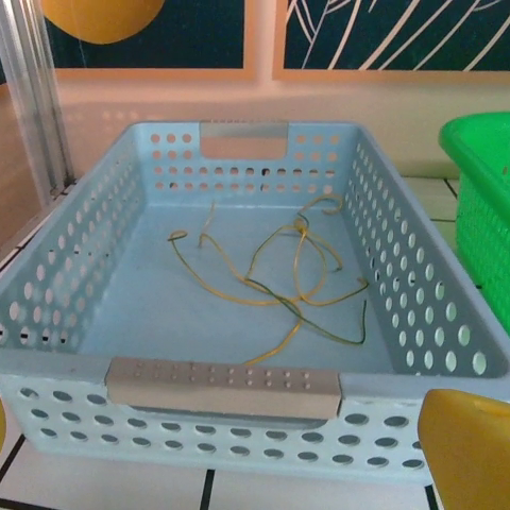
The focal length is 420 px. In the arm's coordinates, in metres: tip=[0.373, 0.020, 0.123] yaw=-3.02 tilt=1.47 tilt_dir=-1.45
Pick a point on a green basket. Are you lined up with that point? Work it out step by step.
Green basket: at (497, 149)
Where the gripper would land, going straight down: below the picture
Error right in the picture ≈ 0.230 m
Error up in the picture ≈ 0.264 m
Picture right, in the arm's axes = (cos(yaw), sin(yaw)) = (cos(-3.02), sin(-3.02)) = (-0.993, -0.121)
Picture up, in the arm's axes = (-sin(yaw), cos(yaw)) = (0.121, -0.993)
Move = error right × picture right + error up × picture up = 0.230 × (-0.993, -0.121) + 0.264 × (0.121, -0.993) = (-0.196, -0.290) m
Goal = tip + move = (0.373, 0.020) + (-0.196, -0.290) = (0.177, -0.270) m
Length of the move = √((-0.196)² + (-0.290)²) = 0.350 m
Lined up (within 0.02 m)? 0.350 ≥ 0.02, so no
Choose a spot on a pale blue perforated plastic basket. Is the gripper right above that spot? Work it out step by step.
Pale blue perforated plastic basket: at (98, 292)
Where the gripper would land, going straight down: below the picture
Error right in the picture ≈ -0.077 m
Error up in the picture ≈ 0.172 m
Picture right, in the arm's axes = (cos(yaw), sin(yaw)) = (cos(-3.02), sin(-3.02)) = (-0.993, -0.121)
Picture up, in the arm's axes = (-sin(yaw), cos(yaw)) = (0.121, -0.993)
Move = error right × picture right + error up × picture up = -0.077 × (-0.993, -0.121) + 0.172 × (0.121, -0.993) = (0.097, -0.161) m
Goal = tip + move = (0.373, 0.020) + (0.097, -0.161) = (0.470, -0.141) m
Length of the move = √(0.097² + (-0.161)²) = 0.188 m
Lined up (within 0.02 m)? 0.188 ≥ 0.02, so no
